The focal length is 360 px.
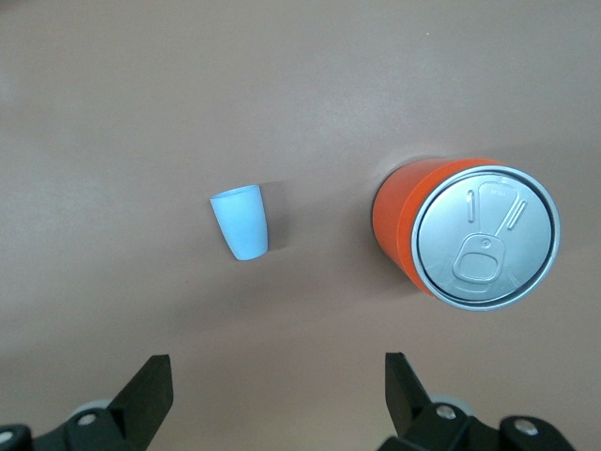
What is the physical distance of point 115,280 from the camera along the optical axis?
632mm

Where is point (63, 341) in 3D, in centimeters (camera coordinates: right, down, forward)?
(-43.5, 20.8, 65.4)

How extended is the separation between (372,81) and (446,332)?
0.44 m

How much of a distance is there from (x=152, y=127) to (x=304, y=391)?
52.8cm

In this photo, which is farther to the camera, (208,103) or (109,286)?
(109,286)

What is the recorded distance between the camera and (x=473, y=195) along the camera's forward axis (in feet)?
1.28

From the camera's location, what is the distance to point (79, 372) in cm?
66.3

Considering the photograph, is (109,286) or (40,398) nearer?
(109,286)

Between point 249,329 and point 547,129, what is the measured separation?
591mm

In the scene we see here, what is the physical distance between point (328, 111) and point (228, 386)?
0.52 meters

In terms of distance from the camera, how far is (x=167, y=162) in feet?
1.95

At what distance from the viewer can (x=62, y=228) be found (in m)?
0.62

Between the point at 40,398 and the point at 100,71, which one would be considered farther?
the point at 40,398

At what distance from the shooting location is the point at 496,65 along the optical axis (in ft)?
1.82

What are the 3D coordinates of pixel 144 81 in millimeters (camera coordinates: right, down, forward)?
(-252, -231, 573)

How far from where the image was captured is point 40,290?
0.64 meters

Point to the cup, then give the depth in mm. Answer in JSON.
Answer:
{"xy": [240, 224], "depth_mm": 549}

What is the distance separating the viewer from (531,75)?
1.826 feet
